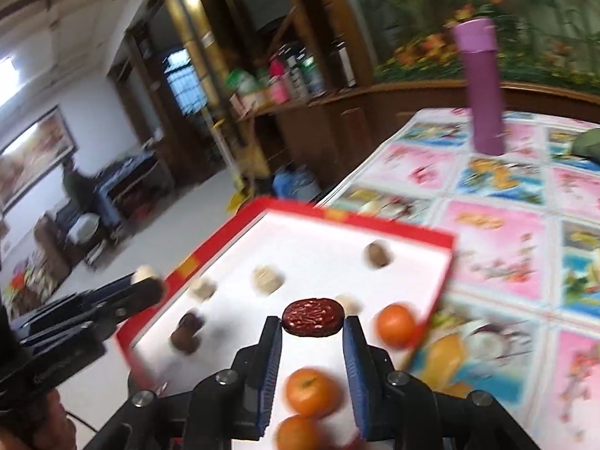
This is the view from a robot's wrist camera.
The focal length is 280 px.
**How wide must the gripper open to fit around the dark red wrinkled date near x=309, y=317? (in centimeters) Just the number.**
1.7

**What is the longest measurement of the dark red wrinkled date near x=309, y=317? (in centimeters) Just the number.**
2.7

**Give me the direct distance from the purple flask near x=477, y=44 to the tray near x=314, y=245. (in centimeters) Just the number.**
37.0

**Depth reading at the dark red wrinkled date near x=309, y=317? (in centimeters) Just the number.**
12.1

